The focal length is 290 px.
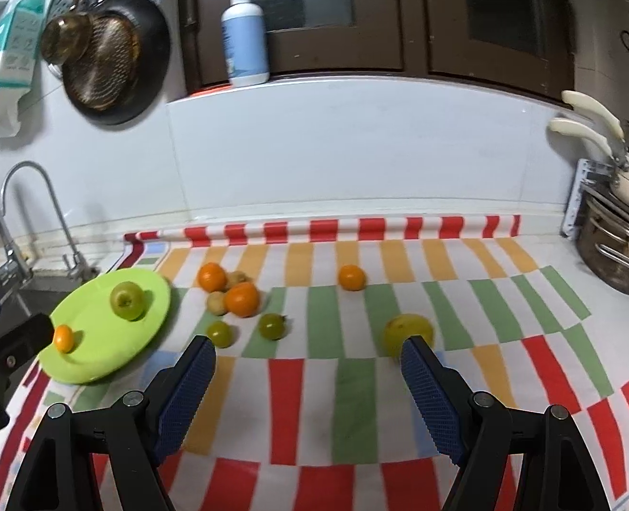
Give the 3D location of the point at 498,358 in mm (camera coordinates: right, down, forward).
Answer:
(193, 108, 251)

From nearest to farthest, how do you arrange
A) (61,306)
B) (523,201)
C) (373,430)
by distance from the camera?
(373,430) < (61,306) < (523,201)

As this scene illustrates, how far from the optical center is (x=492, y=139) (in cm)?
38.7

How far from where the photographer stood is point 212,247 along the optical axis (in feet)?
1.570

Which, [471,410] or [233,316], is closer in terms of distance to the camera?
[471,410]

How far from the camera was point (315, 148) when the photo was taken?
0.414m

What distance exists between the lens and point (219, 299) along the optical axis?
0.333 m

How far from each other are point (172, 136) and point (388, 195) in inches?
14.04

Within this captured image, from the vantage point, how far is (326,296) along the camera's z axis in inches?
14.15

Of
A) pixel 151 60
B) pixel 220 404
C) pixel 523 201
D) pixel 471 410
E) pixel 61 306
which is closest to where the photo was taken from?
pixel 471 410

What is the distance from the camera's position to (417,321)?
0.253 metres

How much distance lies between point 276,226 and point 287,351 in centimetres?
21.8

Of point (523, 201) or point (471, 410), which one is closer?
point (471, 410)

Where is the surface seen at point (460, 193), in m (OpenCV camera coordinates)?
(0.244, -0.103, 0.442)

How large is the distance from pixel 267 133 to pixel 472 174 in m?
0.331

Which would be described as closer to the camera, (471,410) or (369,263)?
(471,410)

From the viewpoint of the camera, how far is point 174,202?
0.463m

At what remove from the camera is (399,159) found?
16.46 inches

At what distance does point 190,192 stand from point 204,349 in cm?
41.5

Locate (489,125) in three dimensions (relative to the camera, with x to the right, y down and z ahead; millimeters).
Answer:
(279, -206, 375)

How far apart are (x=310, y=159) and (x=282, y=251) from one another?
0.147 m

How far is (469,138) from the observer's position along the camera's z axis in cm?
39.1

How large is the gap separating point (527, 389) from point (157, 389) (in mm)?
306
